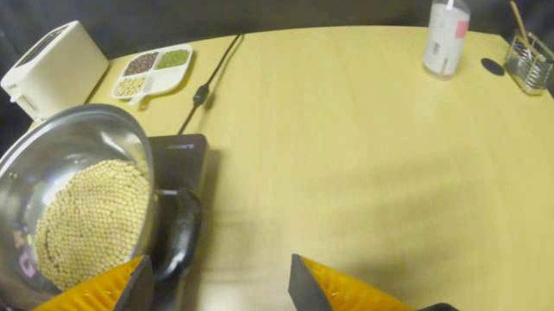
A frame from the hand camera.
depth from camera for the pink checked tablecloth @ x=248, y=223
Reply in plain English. The camera can't see the pink checked tablecloth from here.
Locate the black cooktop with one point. x=182, y=165
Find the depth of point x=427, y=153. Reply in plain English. Point x=427, y=153 lies at roughly 31.1 centimeters from the camera.
